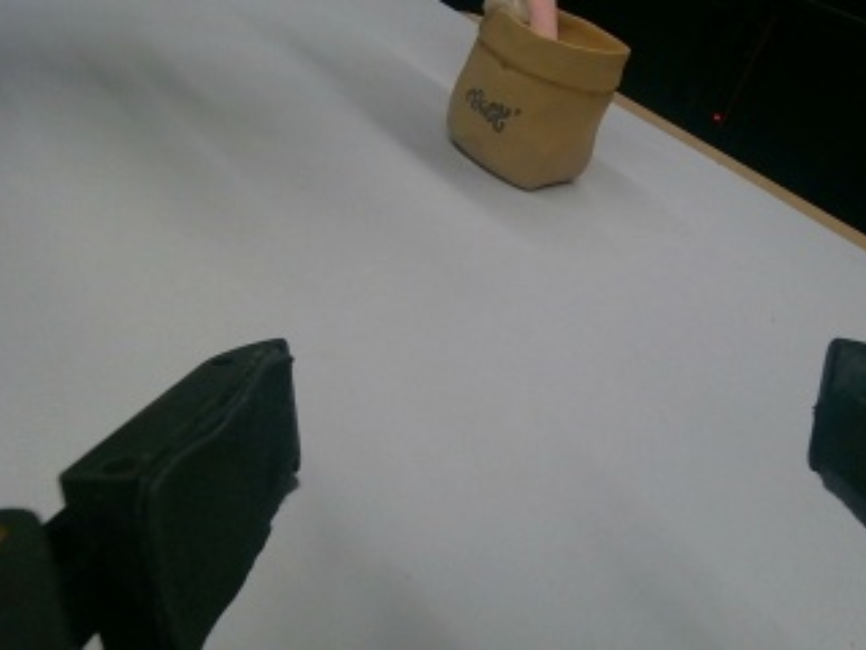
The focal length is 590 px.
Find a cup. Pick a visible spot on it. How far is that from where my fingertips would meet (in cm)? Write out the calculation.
Where the fingertips would meet: at (551, 359), depth ≈ 11.2 cm
Cup: at (537, 101), depth ≈ 29.1 cm
Ahead = object depth - fingertip depth = 29.1 - 11.2 = 17.9 cm
Right of the fingertips ≈ 0.7 cm
Down from the fingertips ≈ -11.7 cm
Distance = √(ahead² + right² + down²) = √(17.9² + 0.7² + (-11.7)²) = 21.4 cm
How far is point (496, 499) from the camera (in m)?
0.164
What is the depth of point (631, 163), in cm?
39.9
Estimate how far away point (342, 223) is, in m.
0.249
